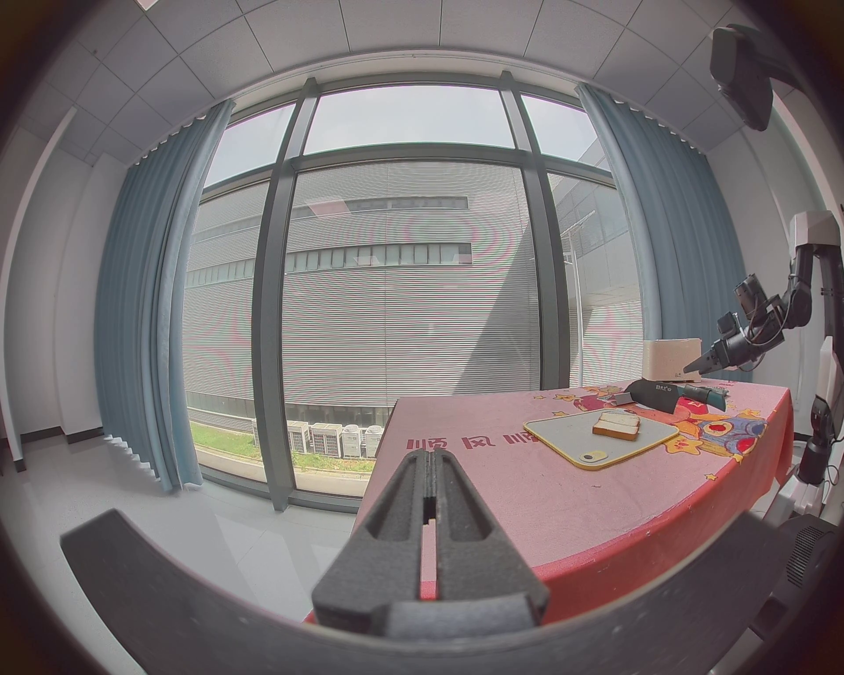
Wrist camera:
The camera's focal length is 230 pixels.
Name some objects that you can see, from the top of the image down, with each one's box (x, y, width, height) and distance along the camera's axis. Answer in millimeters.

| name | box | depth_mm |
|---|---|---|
| white cutting board | [524, 409, 155, 61] | 333 |
| bread slice | [592, 412, 48, 28] | 311 |
| white air conditioner unit | [287, 421, 22, 33] | 1089 |
| white air conditioner unit | [311, 423, 32, 35] | 1092 |
| white air conditioner unit | [364, 425, 19, 33] | 1096 |
| white air conditioner unit | [342, 425, 21, 32] | 1094 |

